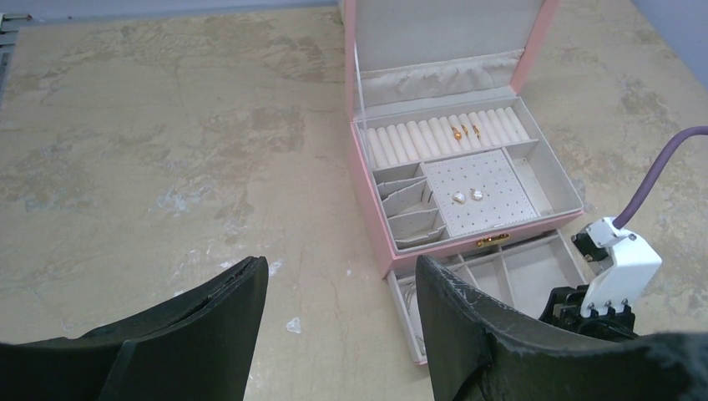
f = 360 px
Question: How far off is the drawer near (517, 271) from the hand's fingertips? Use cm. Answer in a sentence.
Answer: I estimate 35.4 centimetres.

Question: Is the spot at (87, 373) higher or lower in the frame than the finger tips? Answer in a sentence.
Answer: The spot at (87, 373) is lower in the frame.

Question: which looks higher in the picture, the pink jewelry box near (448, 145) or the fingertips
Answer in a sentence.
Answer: The pink jewelry box near (448, 145) is higher in the picture.

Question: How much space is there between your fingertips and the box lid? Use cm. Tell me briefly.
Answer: Roughly 33.7 centimetres.

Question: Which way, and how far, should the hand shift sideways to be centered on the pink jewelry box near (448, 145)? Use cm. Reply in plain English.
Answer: 11.5 centimetres to the right to line up with the pink jewelry box.

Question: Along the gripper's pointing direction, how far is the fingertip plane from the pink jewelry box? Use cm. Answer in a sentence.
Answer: It's 26.1 centimetres.

